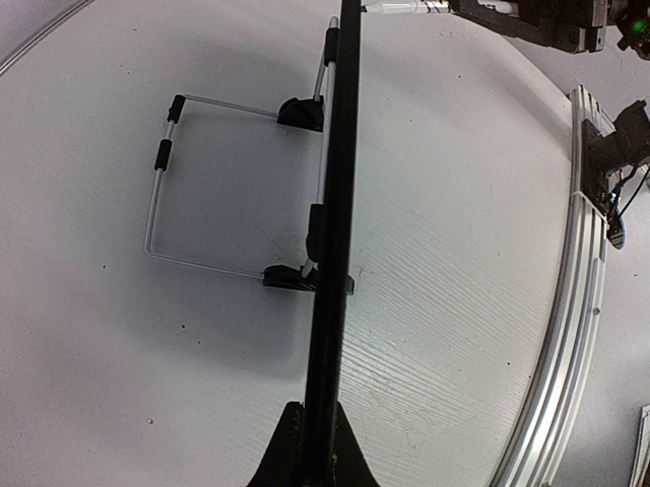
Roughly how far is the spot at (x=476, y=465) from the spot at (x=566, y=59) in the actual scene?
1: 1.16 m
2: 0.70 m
2: 0.70 m
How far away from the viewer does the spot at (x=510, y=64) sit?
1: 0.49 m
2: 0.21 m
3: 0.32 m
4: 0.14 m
1: 0.49 m
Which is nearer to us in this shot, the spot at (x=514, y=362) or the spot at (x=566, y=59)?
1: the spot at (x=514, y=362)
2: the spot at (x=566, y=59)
1: the spot at (x=514, y=362)
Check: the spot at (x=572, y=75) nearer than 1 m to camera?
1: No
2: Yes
2: Yes
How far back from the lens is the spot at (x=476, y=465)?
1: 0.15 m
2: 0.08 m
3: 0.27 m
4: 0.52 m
3: 0.27 m
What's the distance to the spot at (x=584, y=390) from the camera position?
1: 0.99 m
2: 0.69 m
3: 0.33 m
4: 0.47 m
3: 0.33 m
